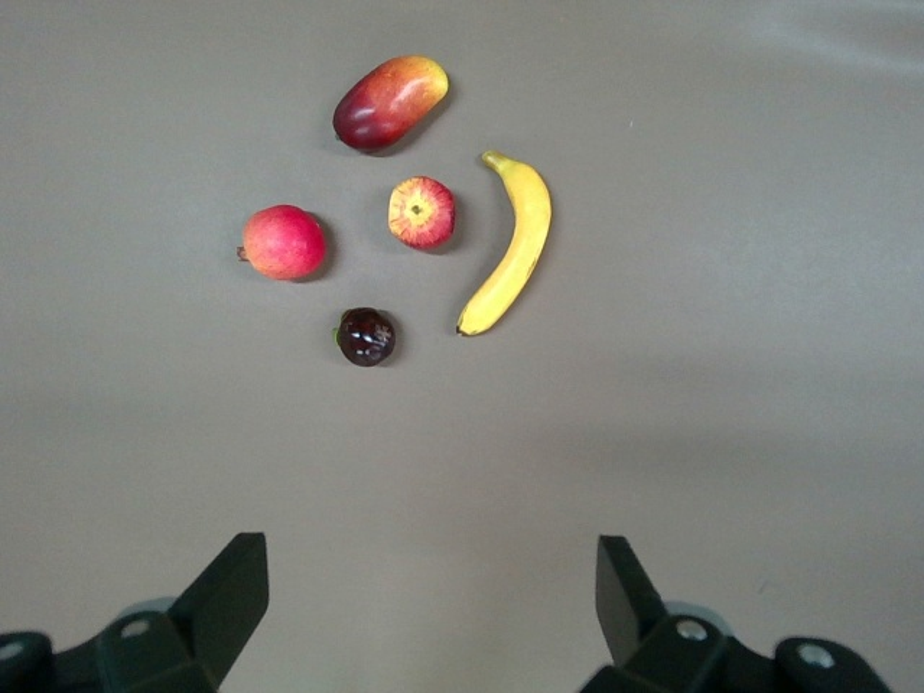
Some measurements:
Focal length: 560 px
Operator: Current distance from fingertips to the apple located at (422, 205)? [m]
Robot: roughly 0.42 m
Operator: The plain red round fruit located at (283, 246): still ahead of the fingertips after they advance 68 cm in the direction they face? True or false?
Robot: false
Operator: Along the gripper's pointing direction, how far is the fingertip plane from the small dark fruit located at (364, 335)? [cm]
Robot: roughly 40 cm
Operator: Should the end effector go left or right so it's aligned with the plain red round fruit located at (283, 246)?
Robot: left
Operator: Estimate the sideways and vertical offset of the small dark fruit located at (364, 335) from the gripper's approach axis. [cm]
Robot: left 9 cm, up 4 cm
